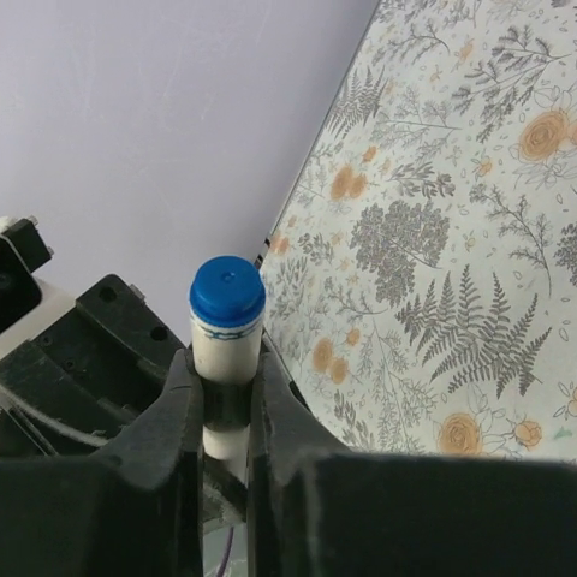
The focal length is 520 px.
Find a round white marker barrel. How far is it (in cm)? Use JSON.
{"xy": [228, 291], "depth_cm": 10.0}
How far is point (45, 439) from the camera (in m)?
0.208
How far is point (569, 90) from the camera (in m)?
0.380
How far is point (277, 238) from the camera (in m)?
0.789
